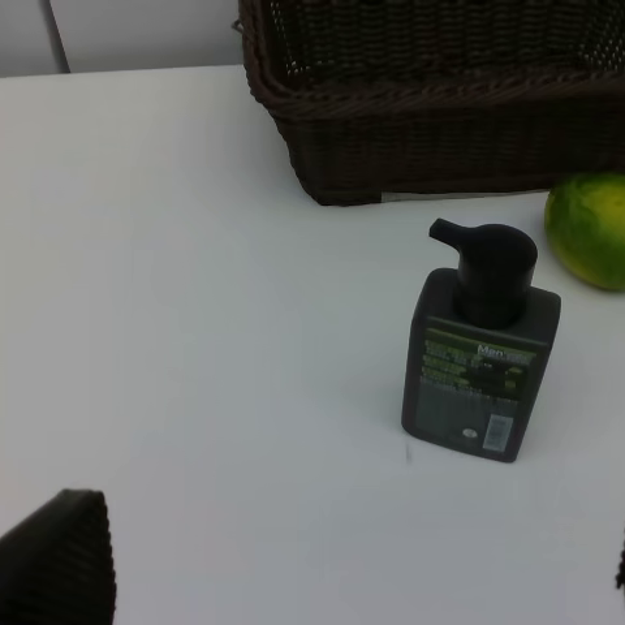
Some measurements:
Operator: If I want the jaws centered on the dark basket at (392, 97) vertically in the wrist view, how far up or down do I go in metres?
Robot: up 0.014 metres
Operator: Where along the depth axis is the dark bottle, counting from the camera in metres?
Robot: 0.347 metres
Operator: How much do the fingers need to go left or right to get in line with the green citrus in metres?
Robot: right 0.153 metres
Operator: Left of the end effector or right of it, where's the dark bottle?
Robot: right
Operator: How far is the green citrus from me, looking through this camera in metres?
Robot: 0.460 metres
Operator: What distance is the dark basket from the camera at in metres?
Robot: 0.457 metres
